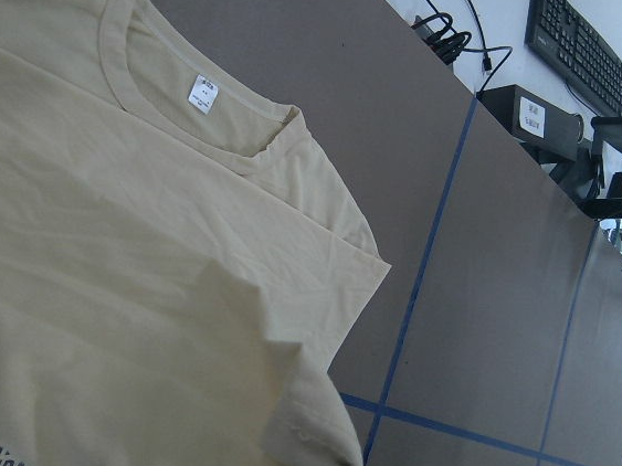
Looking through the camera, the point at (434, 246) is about 61.0 cm away.
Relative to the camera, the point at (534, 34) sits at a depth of 91.7 cm.
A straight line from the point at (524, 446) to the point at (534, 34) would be 70.1 cm long.
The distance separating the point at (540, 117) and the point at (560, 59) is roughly 22.8 cm.
